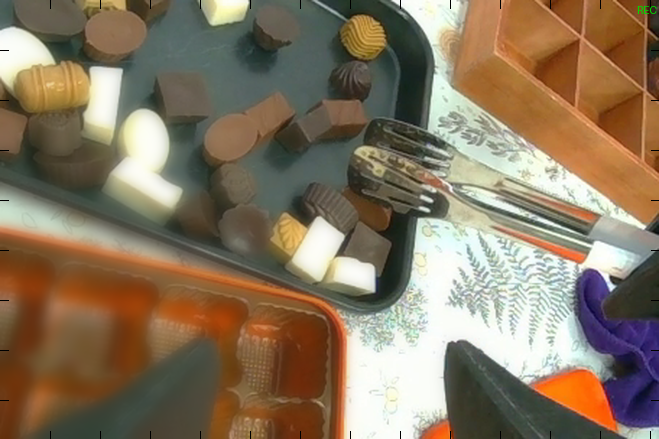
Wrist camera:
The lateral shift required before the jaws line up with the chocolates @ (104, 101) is 11.8 centimeters left.
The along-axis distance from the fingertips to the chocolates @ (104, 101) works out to 18.6 centimeters.
